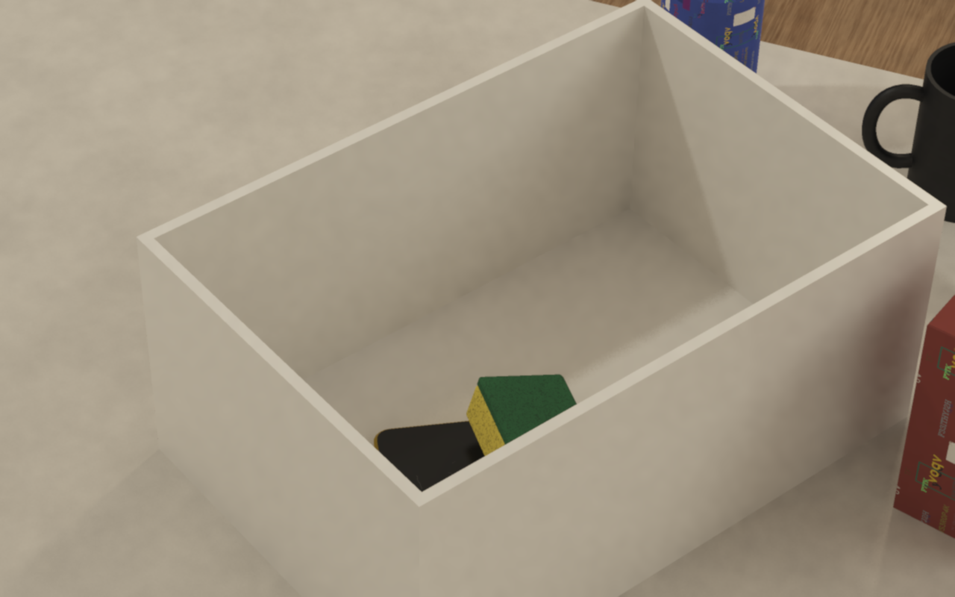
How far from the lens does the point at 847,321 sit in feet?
4.559

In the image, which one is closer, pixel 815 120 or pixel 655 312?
pixel 815 120

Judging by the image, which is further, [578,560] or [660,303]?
[660,303]

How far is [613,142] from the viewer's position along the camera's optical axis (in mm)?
1591

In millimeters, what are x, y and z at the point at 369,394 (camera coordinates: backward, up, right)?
(-1509, -59, -67)

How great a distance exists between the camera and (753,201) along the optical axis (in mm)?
1527

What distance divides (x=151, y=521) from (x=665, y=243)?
1.325ft

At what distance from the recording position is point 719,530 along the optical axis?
1.429 m

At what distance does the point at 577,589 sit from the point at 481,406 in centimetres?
13.9

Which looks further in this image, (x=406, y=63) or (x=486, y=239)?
(x=406, y=63)

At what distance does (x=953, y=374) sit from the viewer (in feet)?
4.449

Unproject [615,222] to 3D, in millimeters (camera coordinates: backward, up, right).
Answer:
(-1634, 51, 93)

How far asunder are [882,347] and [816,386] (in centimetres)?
5.4

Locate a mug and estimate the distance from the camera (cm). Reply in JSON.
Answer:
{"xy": [930, 131], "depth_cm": 161.1}

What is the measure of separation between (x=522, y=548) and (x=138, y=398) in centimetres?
32.3

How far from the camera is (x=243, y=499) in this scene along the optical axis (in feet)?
4.592

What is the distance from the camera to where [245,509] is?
1.404 m

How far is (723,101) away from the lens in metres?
1.508
